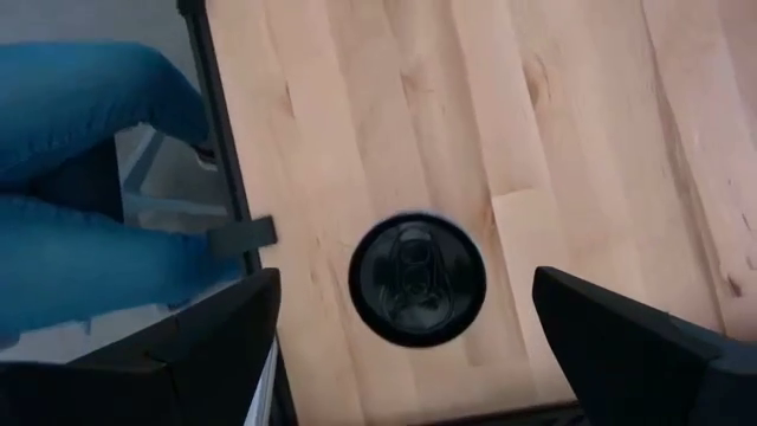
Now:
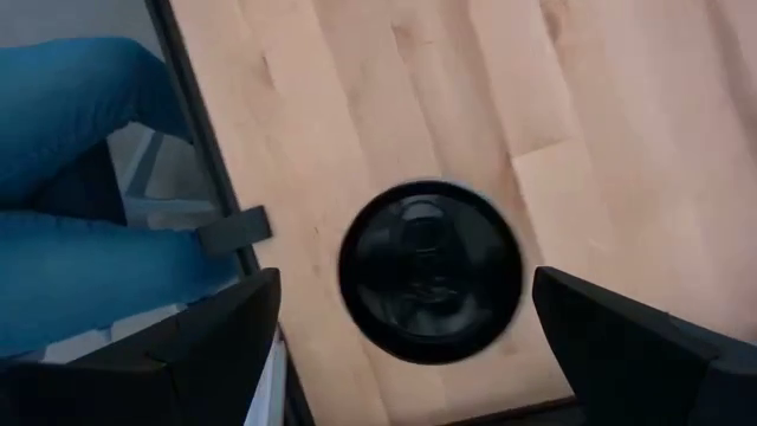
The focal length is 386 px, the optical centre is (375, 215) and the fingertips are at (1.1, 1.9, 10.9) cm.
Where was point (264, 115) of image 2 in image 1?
[283, 140]
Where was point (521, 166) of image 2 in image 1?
[498, 205]
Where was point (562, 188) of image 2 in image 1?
[531, 226]
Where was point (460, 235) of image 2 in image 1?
[442, 254]
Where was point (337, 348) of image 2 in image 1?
[326, 348]
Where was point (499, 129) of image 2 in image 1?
[482, 172]
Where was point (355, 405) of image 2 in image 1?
[335, 403]
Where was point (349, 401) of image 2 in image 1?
[330, 399]
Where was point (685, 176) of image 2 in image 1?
[631, 228]
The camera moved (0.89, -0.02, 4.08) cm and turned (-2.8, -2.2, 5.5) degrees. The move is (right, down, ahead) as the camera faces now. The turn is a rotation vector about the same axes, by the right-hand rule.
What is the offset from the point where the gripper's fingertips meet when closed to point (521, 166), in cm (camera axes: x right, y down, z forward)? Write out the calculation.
Same point in image 1: (498, 205)
Lens distortion: small
Without the rotation = (498, 205) rotated by (2.8, 2.2, -5.5) degrees = (512, 173)
Shift in x = 512 - 521 = -9 px, too small to triangulate
Depth by eye: about 25.0 cm
Right of the camera = (x - centre x) * depth / focal length = (521 - 375) * 25.0 / 386 = 9.5 cm
Down from the camera = (y - centre y) * depth / focal length = (166 - 215) * 25.0 / 386 = -3.2 cm
From the fingertips = (right, down, depth) - fingertips = (9.5, -3.2, 25.0) - (1.1, 1.9, 10.9) = (8.4, -5.1, 14.1) cm
Between the fingers? no
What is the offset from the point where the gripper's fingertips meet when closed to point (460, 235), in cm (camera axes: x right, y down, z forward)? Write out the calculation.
Same point in image 1: (442, 254)
Lens distortion: small
Without the rotation = (442, 254) rotated by (2.8, 2.2, -5.5) degrees = (460, 228)
Shift in y = 228 - 235 = -7 px, too small to triangulate
Depth by eye: about 14.2 cm
Right of the camera = (x - centre x) * depth / focal length = (460 - 375) * 14.2 / 386 = 3.1 cm
Down from the camera = (y - centre y) * depth / focal length = (235 - 215) * 14.2 / 386 = 0.7 cm
From the fingertips = (right, down, depth) - fingertips = (3.1, 0.7, 14.2) - (1.1, 1.9, 10.9) = (2.0, -1.2, 3.3) cm
Between the fingers? no
